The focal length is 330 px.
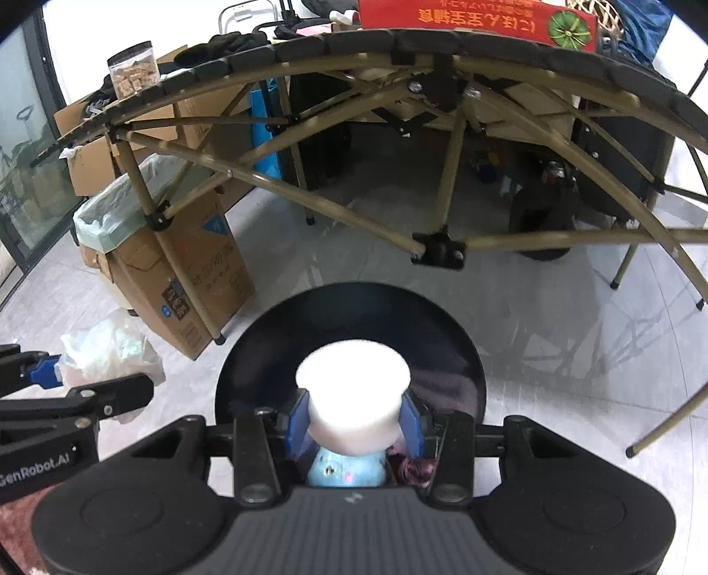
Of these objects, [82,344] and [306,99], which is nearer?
[82,344]

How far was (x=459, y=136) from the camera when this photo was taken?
0.330 meters

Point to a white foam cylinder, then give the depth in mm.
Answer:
[354, 389], 139 mm

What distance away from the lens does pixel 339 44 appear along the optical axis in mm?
108

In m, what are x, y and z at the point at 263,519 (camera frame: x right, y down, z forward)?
(-0.016, 0.035, 0.048)

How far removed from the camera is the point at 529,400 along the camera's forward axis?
0.500 meters

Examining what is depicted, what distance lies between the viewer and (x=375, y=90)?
0.648ft

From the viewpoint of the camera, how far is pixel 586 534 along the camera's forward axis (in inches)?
1.42

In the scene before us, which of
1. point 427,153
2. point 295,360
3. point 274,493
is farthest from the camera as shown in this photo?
point 427,153

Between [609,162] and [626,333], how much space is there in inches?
15.40

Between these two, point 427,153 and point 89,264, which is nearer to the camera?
point 89,264

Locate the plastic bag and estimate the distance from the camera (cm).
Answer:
(105, 349), 13.2 cm

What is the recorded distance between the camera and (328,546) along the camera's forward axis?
0.140 feet

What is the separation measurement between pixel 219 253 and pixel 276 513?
62.3cm

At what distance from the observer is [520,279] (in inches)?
26.64

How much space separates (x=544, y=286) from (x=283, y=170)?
2.832 feet

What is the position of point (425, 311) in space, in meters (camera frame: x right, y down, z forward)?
(0.065, -0.007, 0.299)

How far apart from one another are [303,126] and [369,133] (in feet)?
4.241

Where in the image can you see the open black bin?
(275, 335)

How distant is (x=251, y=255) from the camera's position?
0.829 metres
